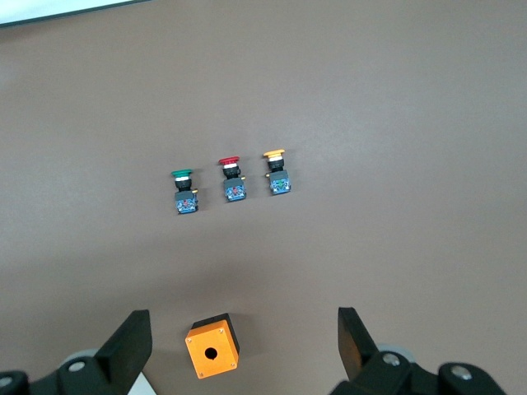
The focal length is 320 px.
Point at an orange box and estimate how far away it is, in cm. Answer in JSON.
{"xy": [212, 346], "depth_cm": 55.5}
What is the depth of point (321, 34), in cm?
57.6
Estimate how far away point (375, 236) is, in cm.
59.8
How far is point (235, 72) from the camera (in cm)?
58.3
